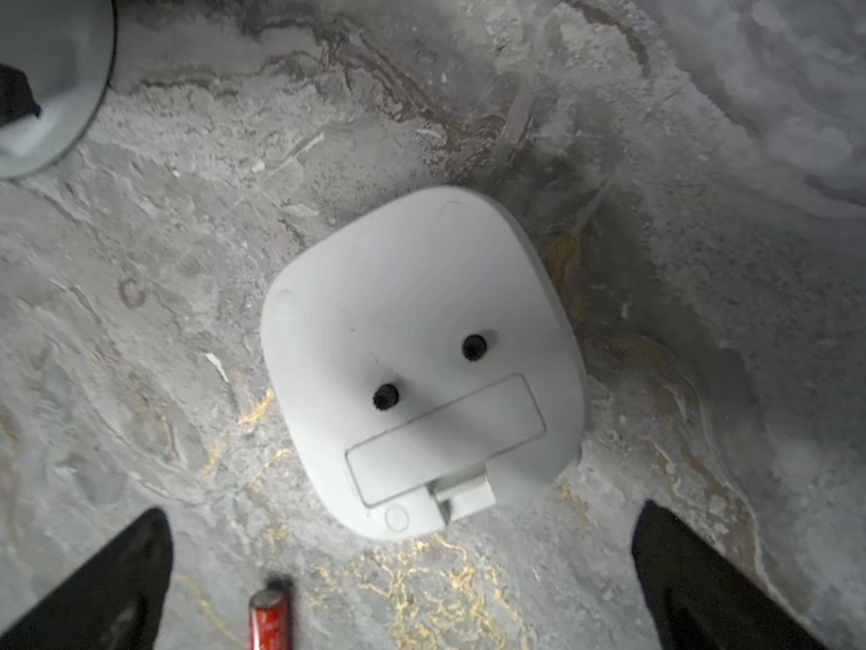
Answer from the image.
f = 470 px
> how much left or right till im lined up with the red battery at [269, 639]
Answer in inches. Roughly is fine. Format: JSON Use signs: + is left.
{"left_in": 2}
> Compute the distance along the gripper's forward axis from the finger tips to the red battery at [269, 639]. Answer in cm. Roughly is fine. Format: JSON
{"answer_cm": 4}
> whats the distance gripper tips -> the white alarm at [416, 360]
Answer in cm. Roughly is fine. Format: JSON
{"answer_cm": 5}
